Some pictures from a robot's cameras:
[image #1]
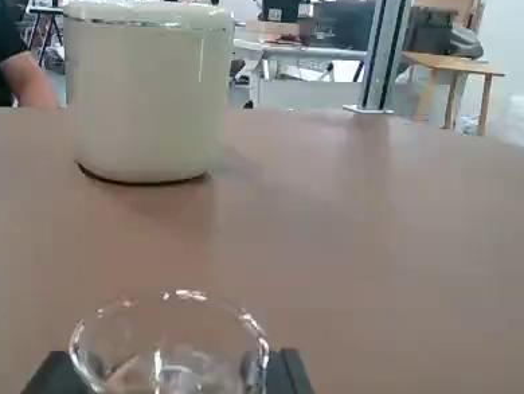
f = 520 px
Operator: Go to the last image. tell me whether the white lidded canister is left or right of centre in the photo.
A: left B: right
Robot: A
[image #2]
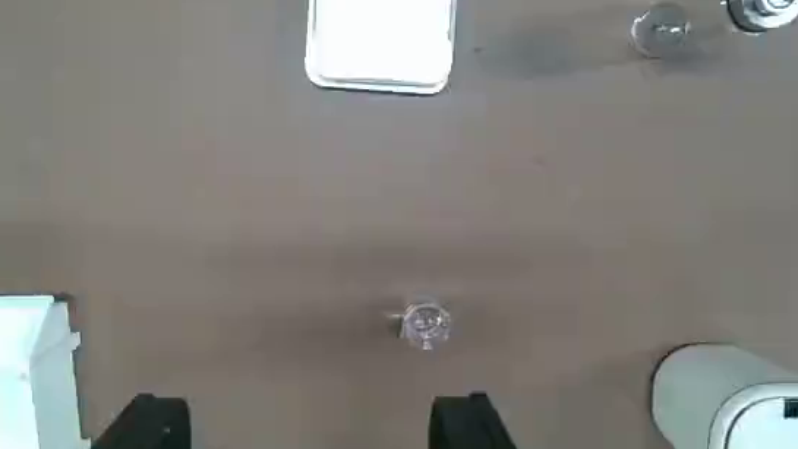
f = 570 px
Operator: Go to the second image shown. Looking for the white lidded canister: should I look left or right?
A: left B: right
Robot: B
